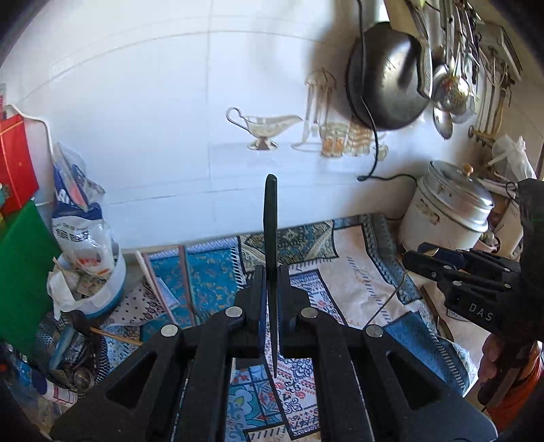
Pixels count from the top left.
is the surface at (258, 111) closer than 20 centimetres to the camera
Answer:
nope
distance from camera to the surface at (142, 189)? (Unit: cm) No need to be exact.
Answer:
34 centimetres
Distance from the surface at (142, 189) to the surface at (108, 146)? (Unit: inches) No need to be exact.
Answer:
4 inches
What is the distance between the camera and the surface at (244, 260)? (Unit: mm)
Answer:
488 millimetres
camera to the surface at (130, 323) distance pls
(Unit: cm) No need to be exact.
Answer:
29 centimetres
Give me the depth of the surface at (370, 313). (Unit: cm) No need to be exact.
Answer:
38 centimetres
